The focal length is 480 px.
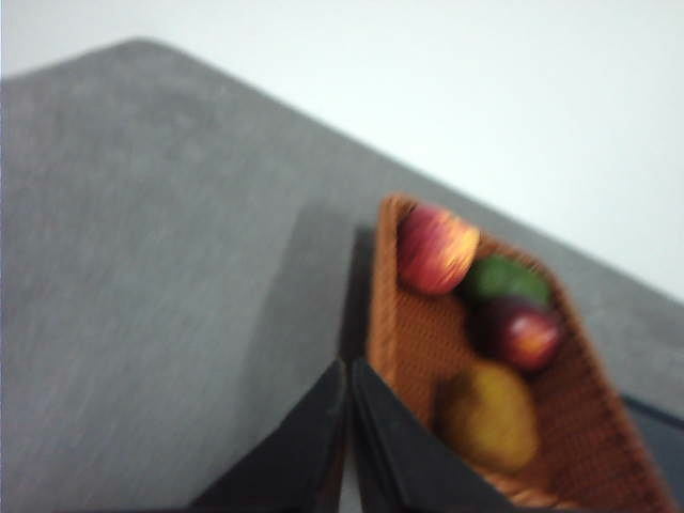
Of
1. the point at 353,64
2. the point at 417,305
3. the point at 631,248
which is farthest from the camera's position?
the point at 631,248

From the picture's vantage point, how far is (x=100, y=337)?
0.263m

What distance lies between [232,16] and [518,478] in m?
0.632

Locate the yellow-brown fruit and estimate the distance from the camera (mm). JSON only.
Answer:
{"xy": [491, 415], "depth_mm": 287}

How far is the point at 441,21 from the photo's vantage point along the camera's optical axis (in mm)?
644

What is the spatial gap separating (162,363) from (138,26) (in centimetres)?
56.9

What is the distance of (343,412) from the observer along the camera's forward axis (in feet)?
0.337

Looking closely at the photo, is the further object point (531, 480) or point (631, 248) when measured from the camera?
point (631, 248)

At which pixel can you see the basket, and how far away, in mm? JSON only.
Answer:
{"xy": [406, 342], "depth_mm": 370}

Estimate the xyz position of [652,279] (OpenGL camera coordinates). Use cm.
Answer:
(52.6, -3.9, -84.9)

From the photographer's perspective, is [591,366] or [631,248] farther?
[631,248]

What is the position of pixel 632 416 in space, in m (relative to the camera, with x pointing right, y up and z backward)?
(0.268, -0.151, -0.463)

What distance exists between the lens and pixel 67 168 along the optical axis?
1.196 feet

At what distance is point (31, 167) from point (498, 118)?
1.936 feet

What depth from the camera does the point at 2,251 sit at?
277 millimetres

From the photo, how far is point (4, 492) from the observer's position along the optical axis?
7.45 inches

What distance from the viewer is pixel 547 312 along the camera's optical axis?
390 mm

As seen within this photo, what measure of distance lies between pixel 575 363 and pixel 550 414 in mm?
46

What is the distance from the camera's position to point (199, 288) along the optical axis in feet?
1.078
